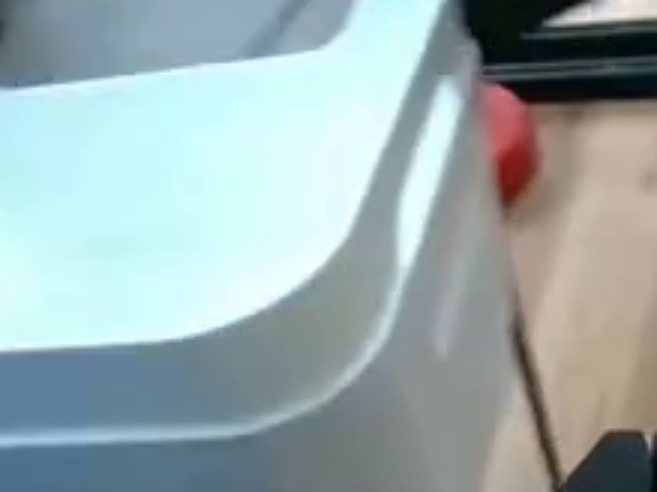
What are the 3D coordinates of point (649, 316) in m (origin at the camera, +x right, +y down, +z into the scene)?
(0.160, 0.035, 0.470)

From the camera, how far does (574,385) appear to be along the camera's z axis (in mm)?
451

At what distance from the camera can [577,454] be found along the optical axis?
0.419 meters

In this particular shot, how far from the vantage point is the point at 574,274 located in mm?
514

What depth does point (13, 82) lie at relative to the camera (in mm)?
3261

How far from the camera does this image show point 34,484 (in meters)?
0.176

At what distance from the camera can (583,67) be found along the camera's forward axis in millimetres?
655

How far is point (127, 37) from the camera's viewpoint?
3.281 m

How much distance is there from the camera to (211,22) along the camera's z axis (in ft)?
10.535

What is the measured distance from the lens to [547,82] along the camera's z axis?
660 millimetres
